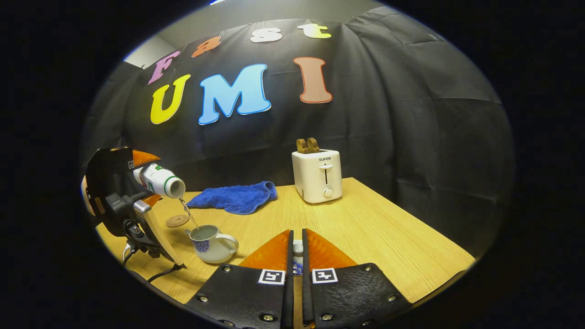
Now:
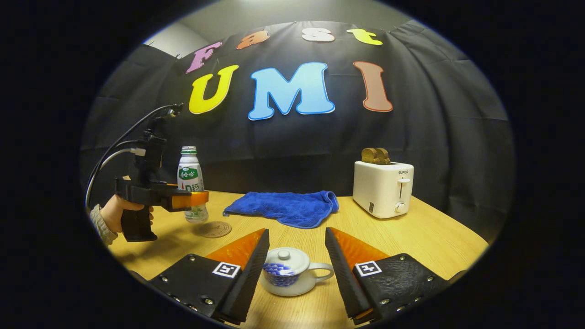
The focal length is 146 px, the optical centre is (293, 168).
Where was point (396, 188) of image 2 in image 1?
[319, 174]
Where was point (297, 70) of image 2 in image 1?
[240, 73]
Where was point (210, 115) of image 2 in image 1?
[167, 124]
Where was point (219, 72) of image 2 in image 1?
[174, 82]
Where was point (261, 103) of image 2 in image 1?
[208, 108]
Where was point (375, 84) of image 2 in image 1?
[314, 77]
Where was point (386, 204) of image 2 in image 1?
[313, 190]
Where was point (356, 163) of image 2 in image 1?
[292, 154]
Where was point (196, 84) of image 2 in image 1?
[156, 95]
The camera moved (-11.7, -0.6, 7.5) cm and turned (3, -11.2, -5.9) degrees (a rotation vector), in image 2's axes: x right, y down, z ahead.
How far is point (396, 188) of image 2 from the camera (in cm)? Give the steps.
Same point in image 1: (319, 174)
Lens distortion: too large to triangulate
Estimated depth: about 30.7 cm
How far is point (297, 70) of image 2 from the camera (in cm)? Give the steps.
Same point in image 1: (240, 73)
Lens distortion: too large to triangulate
Estimated depth: about 53.0 cm
